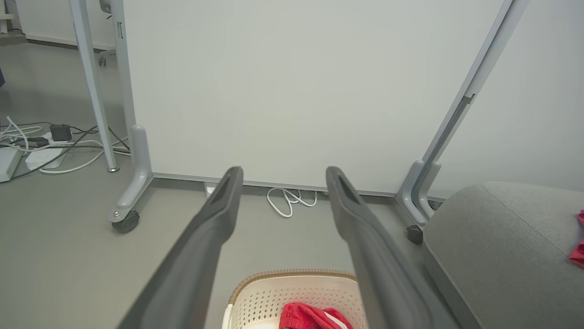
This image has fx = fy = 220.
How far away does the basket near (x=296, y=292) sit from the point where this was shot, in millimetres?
About 466 millimetres
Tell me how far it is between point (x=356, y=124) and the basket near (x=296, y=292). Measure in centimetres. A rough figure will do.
About 50 centimetres
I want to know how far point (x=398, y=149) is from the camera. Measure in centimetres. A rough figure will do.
About 78 centimetres
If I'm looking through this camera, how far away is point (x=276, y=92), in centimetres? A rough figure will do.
About 64 centimetres
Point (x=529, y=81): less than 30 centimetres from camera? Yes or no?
No
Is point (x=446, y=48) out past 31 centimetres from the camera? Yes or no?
Yes
